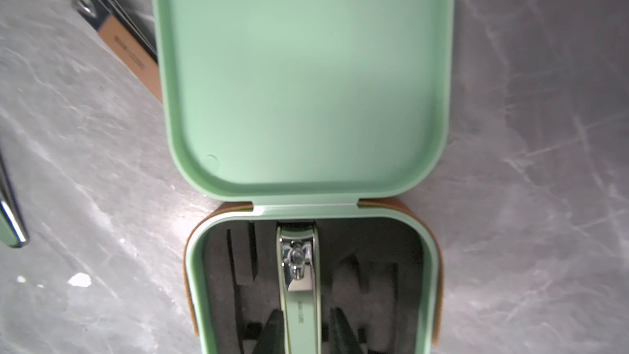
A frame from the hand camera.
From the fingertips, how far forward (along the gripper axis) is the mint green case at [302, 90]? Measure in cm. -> About 3.4 cm, forward only.
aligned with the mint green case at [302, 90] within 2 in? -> no
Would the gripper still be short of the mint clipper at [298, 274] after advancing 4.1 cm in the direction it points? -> no
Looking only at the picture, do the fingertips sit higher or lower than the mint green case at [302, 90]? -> The fingertips are lower in the picture.
